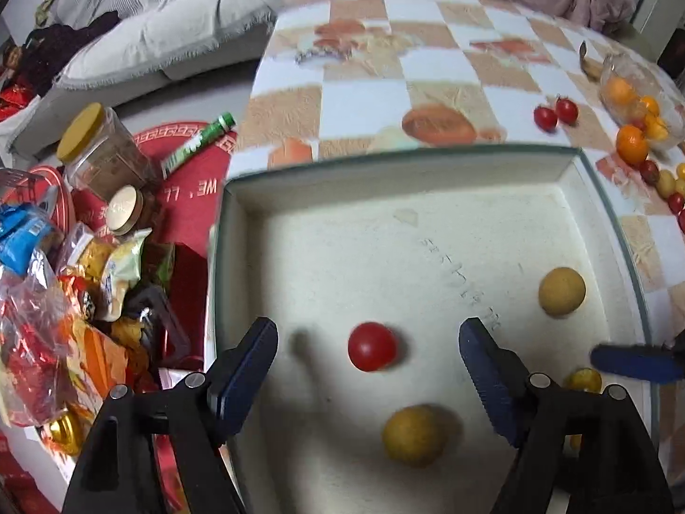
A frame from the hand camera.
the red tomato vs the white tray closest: the red tomato
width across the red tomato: 0.022 meters
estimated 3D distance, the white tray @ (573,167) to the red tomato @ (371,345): 0.162 meters
